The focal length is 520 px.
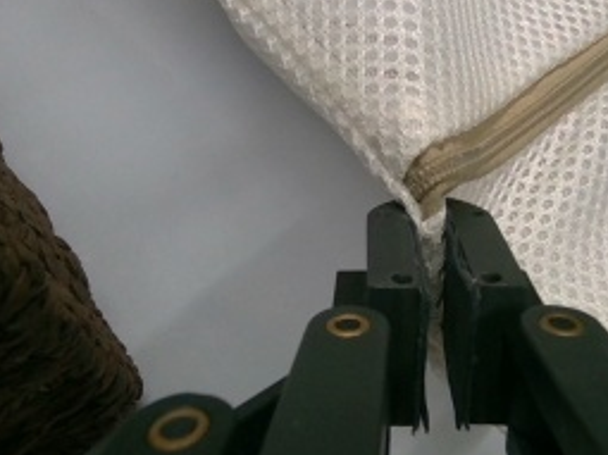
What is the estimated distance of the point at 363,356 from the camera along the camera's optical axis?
0.06 m

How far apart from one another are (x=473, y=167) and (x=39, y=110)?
0.463ft

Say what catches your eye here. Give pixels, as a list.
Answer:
- mesh bag [535,36]

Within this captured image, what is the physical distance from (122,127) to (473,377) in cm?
13.9

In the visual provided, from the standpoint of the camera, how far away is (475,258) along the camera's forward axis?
0.08 metres

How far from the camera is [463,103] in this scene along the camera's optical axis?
107 millimetres

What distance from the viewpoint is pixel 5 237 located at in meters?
0.08

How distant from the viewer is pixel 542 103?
0.12 metres

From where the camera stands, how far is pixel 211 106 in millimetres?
177

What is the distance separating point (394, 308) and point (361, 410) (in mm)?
23

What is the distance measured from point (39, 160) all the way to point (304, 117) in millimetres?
81

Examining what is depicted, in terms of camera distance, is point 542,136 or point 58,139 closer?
point 542,136

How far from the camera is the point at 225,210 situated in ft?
0.51

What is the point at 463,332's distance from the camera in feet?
0.25

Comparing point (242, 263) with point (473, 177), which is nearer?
point (473, 177)

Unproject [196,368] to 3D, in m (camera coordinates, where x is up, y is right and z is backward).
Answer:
(-0.035, -0.026, -0.132)

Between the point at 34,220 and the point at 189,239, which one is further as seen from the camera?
the point at 189,239

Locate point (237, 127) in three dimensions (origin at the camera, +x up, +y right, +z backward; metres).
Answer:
(0.033, -0.021, -0.172)
